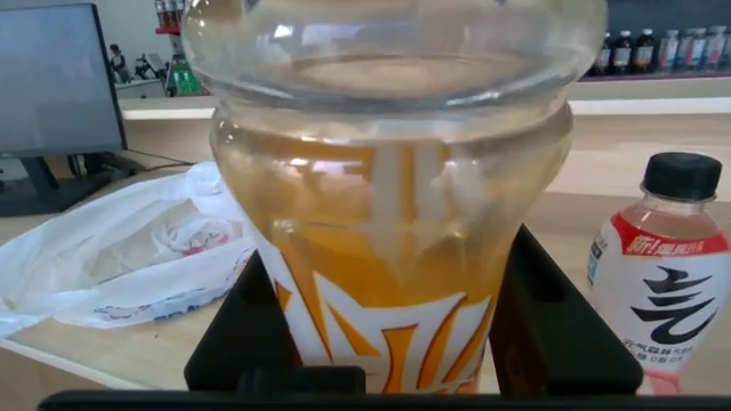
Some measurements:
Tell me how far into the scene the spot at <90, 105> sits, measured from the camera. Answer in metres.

Around 0.721 m

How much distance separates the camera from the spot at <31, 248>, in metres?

Around 0.456 m

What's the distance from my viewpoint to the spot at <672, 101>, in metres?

Around 0.440 m

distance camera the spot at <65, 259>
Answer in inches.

Around 19.3 in

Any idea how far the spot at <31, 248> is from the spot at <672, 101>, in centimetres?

Around 79.6 cm

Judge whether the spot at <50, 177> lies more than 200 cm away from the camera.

No

